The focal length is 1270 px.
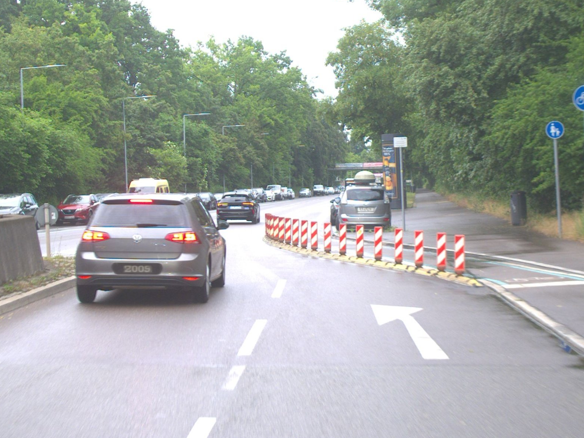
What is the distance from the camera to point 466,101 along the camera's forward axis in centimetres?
3506

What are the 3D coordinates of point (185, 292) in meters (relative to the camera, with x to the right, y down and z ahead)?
(-1.29, 0.89, 15.44)

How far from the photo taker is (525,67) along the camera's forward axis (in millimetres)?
35299

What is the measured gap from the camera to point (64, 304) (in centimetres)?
1688

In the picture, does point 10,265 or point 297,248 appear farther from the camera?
point 297,248

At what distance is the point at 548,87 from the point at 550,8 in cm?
348

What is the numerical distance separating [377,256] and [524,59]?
1023cm

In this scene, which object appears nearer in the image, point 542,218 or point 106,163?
point 542,218

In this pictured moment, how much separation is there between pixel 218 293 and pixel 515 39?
19.8 meters

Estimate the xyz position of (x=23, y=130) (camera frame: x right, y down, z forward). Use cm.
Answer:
(-1276, -420, 6042)

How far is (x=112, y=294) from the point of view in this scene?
15452 millimetres

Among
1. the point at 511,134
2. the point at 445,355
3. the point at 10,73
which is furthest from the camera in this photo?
the point at 10,73

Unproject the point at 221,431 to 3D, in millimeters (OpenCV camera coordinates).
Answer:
(-467, 1390, 8393)

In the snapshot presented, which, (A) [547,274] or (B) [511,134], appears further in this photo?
(B) [511,134]

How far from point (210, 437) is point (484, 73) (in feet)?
92.0

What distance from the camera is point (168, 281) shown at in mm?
15281

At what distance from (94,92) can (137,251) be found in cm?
6583

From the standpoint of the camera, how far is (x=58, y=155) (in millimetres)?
62659

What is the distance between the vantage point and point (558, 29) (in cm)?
3438

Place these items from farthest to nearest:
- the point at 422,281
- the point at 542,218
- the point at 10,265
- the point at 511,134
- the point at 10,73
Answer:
the point at 10,73 > the point at 542,218 > the point at 511,134 > the point at 422,281 > the point at 10,265

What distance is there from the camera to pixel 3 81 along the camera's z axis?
70.9m

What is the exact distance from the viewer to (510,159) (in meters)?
34.9

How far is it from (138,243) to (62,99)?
2513 inches
